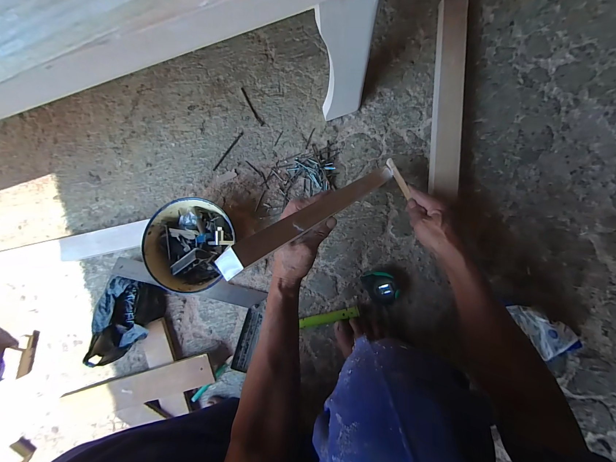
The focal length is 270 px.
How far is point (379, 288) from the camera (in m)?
0.532
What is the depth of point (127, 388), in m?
0.578
